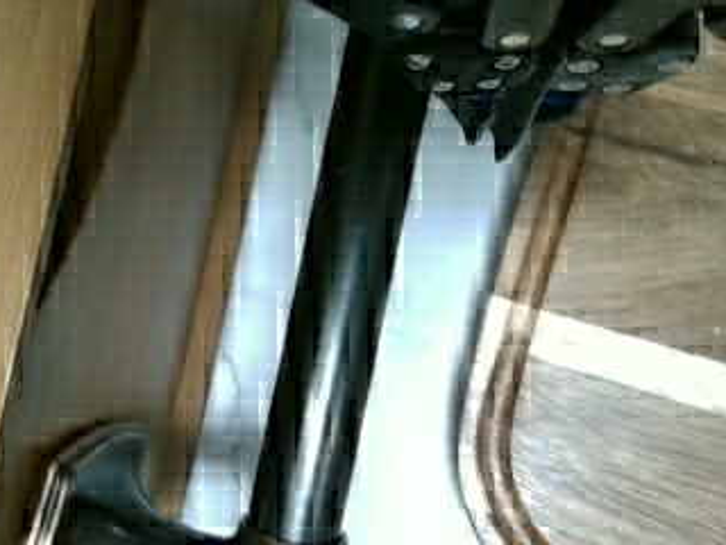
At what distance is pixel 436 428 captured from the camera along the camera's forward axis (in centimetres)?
21.5

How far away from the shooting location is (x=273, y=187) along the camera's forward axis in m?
0.221

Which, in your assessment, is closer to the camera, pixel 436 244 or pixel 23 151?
pixel 23 151

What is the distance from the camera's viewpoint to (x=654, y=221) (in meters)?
0.211

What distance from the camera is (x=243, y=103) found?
20.3cm

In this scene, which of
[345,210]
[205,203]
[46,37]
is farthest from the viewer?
[205,203]

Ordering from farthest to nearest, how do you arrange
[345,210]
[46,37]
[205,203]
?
[205,203] > [345,210] > [46,37]

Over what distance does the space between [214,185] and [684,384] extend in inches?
5.83

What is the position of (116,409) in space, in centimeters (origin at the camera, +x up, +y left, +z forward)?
(-3.0, 5.4, 15.3)

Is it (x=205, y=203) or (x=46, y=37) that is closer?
(x=46, y=37)

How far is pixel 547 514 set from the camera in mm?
211

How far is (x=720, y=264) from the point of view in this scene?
209 millimetres

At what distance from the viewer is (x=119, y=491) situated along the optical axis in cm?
13.8

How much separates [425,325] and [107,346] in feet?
0.342

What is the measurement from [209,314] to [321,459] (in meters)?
0.090

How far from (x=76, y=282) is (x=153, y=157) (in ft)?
0.112

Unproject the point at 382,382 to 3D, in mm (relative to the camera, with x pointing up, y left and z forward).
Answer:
(-34, -6, 217)

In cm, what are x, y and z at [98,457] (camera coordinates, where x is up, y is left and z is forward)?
(-3.6, 5.1, 13.5)

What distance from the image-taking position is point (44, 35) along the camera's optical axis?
102 mm

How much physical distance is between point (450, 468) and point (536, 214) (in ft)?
0.268

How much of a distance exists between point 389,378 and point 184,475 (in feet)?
0.232

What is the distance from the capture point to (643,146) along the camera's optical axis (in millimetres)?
212

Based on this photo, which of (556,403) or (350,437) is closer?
(350,437)
